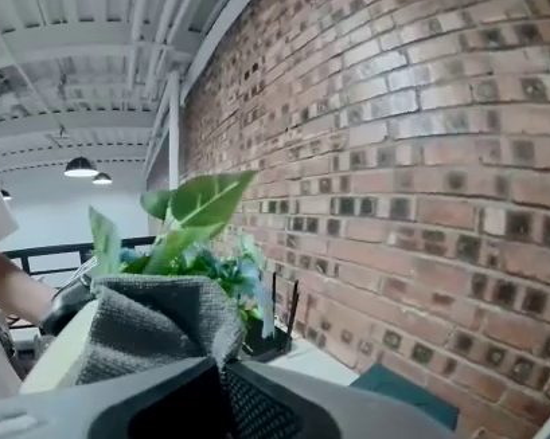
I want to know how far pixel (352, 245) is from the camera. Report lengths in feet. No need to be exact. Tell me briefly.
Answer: About 2 feet.
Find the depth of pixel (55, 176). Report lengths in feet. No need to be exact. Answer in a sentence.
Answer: I'd say 10 feet.
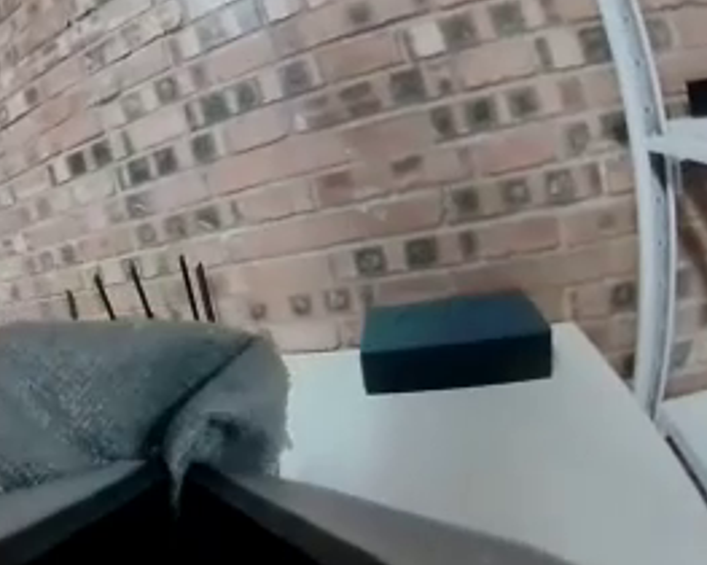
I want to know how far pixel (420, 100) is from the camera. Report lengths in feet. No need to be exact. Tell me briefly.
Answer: About 2 feet.
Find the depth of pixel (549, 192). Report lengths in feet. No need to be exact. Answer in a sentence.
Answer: I'd say 2 feet.
